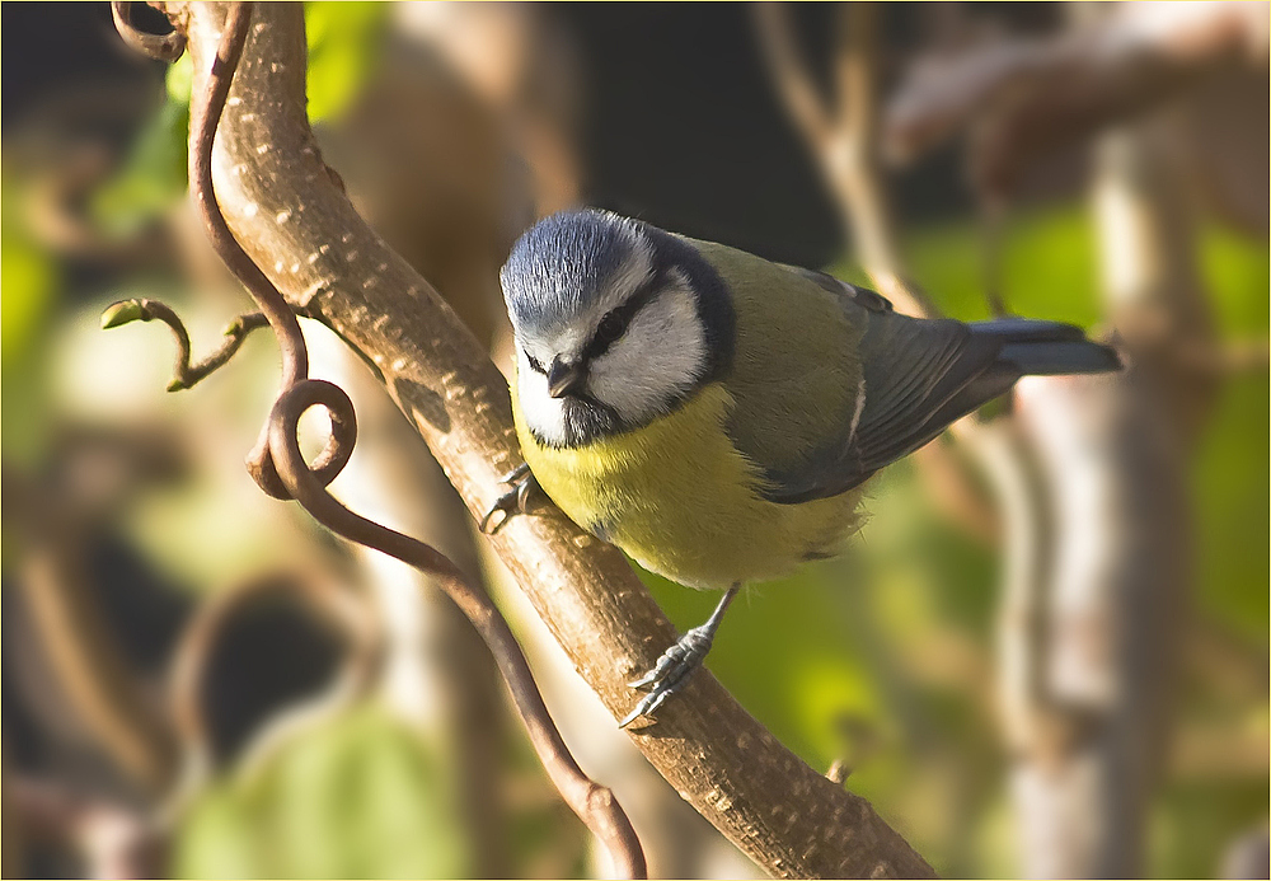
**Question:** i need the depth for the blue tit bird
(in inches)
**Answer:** 10.4in

